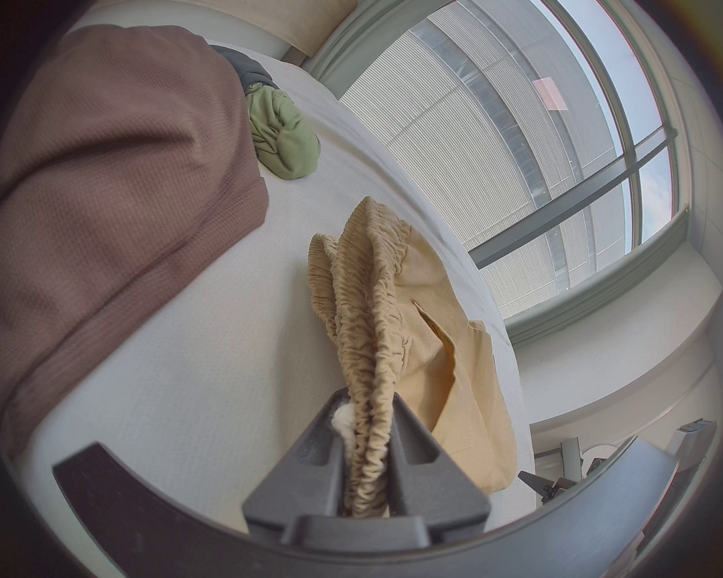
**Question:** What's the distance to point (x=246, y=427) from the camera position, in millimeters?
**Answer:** 71 millimeters or so.

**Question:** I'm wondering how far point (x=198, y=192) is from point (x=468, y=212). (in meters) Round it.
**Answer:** About 1.42 meters, straight-line.

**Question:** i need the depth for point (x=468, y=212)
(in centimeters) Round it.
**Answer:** 116 centimeters from the camera.

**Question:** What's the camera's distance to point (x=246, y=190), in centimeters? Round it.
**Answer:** Somewhere near 12 centimeters.

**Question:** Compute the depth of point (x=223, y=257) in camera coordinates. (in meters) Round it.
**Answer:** Maybe 0.10 meters.

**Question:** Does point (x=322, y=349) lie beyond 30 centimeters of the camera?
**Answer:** no

